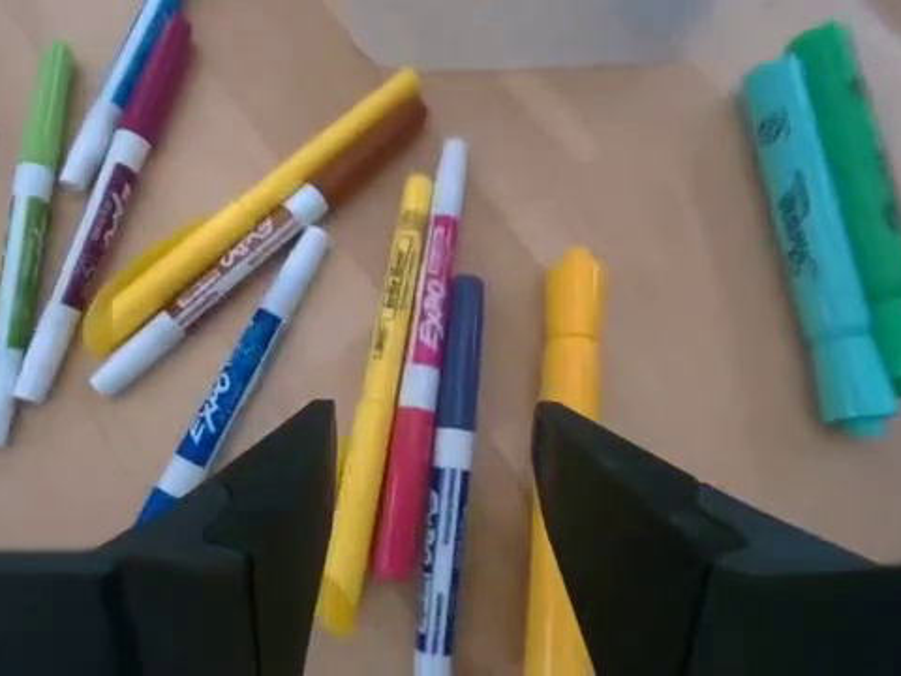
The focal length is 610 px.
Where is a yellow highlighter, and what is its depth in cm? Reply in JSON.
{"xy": [348, 556], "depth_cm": 16.6}
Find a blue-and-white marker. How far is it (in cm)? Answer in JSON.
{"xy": [464, 340], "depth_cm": 18.4}
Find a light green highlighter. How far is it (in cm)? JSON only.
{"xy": [51, 96], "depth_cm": 20.5}
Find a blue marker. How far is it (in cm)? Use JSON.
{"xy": [246, 353], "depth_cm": 18.2}
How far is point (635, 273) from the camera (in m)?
0.199
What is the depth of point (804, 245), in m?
0.188
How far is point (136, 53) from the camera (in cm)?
20.8
